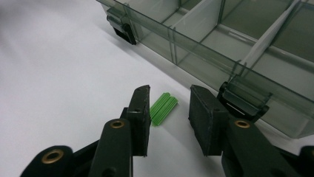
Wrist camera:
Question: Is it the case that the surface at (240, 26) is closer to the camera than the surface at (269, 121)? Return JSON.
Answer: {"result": false}

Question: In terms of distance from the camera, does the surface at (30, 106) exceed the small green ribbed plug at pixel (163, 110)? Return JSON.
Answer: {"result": true}

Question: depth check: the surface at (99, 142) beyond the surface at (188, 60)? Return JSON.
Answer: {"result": false}

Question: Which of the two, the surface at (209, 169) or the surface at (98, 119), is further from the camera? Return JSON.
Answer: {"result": "surface at (98, 119)"}

